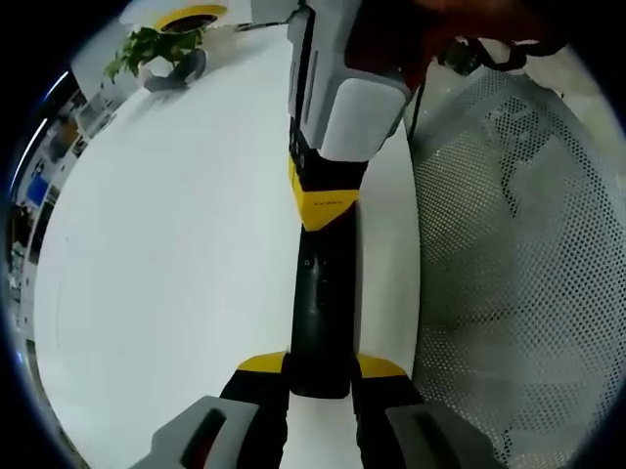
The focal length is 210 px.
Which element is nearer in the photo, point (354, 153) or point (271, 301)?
point (354, 153)

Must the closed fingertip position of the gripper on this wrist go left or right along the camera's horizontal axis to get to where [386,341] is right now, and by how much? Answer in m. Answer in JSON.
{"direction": "right", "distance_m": 0.046}

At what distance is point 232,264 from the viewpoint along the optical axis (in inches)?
5.74

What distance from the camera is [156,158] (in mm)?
194

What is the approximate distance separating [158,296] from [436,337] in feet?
0.739

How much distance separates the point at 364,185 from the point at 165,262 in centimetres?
18.8

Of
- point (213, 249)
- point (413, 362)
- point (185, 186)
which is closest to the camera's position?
point (413, 362)

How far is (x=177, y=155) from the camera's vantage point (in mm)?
191

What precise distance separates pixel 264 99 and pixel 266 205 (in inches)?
7.28

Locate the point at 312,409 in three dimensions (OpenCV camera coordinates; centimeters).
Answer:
(-0.7, 11.0, 11.1)

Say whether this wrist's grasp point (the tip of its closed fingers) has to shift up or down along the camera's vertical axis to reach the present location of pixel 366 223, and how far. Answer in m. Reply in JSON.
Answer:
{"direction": "up", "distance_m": 0.070}

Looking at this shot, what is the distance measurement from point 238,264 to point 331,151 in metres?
0.114

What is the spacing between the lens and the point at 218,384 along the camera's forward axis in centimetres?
11.5

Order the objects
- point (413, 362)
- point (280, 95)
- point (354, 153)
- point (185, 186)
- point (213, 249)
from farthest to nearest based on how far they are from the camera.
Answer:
1. point (280, 95)
2. point (185, 186)
3. point (213, 249)
4. point (413, 362)
5. point (354, 153)

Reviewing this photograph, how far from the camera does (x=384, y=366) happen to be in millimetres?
83

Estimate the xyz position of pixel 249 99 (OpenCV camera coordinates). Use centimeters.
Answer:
(-10.4, -21.4, 22.5)

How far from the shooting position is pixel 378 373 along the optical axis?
7.8 cm

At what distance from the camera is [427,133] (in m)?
0.156

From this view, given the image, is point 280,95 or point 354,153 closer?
point 354,153

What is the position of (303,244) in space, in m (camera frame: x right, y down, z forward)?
(-0.013, -0.003, 0.140)

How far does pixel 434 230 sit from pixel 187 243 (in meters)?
0.204

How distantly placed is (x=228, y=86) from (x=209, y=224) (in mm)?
289

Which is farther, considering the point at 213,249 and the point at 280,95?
the point at 280,95

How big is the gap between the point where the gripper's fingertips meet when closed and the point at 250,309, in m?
0.050

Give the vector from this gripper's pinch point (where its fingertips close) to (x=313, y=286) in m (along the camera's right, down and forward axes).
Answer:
(-0.003, -0.027, 0.005)

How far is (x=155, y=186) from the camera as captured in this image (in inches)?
6.96

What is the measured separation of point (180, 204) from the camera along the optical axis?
16.6cm
